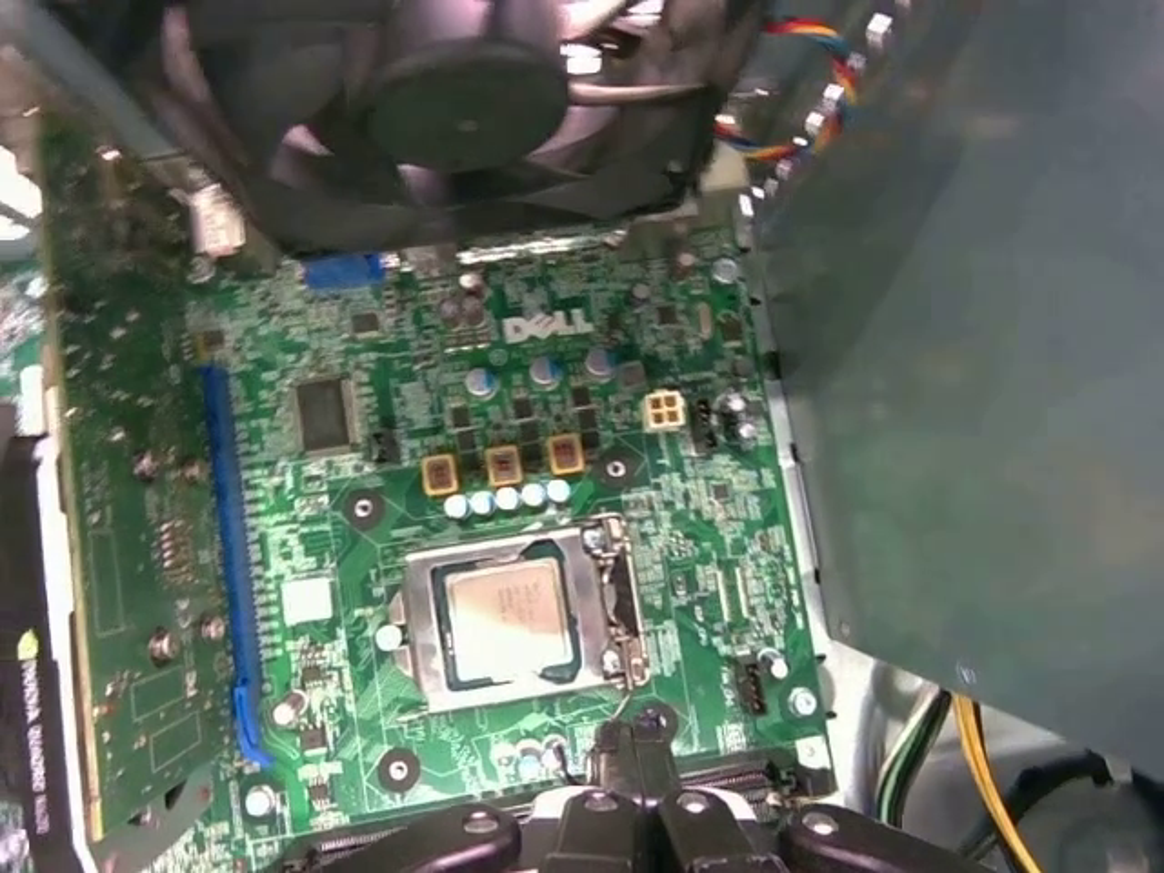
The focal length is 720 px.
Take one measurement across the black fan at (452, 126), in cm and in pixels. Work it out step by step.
Actual size ≈ 9.7 cm
Opposite edges: (166, 126), (712, 126)
Size in pixels = 712 - 166 = 546 px
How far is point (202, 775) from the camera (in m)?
0.176
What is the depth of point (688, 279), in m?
0.224
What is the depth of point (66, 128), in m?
0.157
